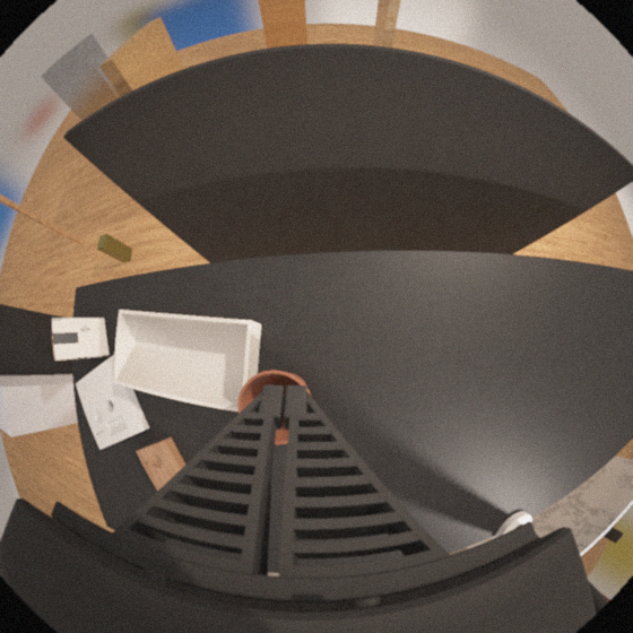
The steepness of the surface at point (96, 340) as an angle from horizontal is 66 deg.
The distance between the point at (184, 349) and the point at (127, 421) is 6.9 inches.
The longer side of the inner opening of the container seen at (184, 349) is 8.6 inches.
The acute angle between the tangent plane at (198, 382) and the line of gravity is 90 deg.
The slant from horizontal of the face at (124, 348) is 90 deg.
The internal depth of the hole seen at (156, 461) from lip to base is 0.2 inches.
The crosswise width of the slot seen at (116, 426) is 1.0 inches.
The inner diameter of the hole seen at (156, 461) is 1.0 inches.
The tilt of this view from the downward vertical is 8 deg.
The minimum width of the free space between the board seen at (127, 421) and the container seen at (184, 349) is 0.3 inches.
